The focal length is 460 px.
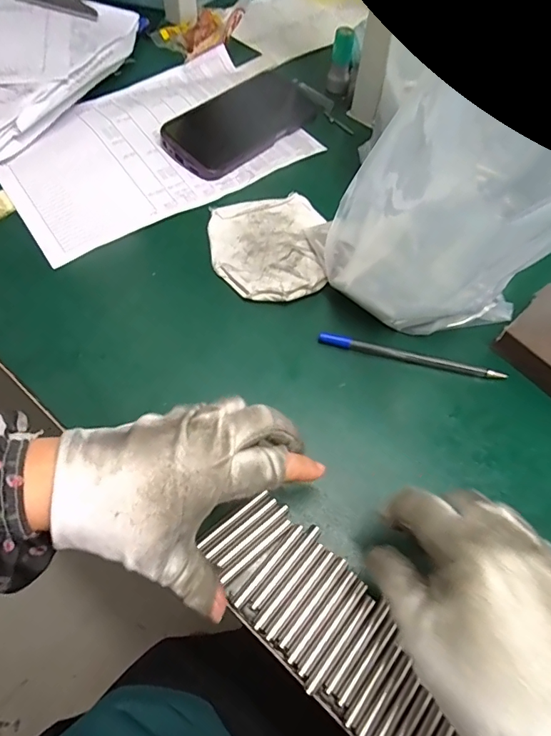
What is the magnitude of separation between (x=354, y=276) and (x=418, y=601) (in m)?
0.225

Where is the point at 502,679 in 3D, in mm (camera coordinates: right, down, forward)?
(78, 107, 158)

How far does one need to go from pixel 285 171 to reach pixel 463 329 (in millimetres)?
236

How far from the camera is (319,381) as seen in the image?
341 millimetres

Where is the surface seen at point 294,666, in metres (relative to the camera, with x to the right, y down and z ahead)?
(0.010, 0.158, 0.244)

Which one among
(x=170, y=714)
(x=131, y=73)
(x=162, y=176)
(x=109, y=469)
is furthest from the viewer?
(x=131, y=73)

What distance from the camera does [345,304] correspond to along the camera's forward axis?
15.02 inches

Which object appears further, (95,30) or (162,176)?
(95,30)

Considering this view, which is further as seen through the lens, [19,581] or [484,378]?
[484,378]

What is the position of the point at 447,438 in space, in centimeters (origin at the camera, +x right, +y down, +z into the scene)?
(12.1, 5.0, 32.6)

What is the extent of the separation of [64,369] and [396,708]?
29.8 cm

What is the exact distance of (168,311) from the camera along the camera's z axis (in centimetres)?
37.3

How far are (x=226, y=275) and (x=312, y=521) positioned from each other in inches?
8.18

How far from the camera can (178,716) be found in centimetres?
37.2

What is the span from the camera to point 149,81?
0.535 meters

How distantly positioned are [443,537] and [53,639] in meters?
1.007

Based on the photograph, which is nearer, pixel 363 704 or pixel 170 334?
pixel 363 704

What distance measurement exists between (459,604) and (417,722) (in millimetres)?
105

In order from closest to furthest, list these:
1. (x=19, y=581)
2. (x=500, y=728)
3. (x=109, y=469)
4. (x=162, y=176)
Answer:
(x=500, y=728) → (x=109, y=469) → (x=19, y=581) → (x=162, y=176)

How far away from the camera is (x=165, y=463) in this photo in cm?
22.6

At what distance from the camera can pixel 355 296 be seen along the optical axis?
0.350 metres

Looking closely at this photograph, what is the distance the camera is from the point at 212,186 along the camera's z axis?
448mm

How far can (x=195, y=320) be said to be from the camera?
37.1 cm
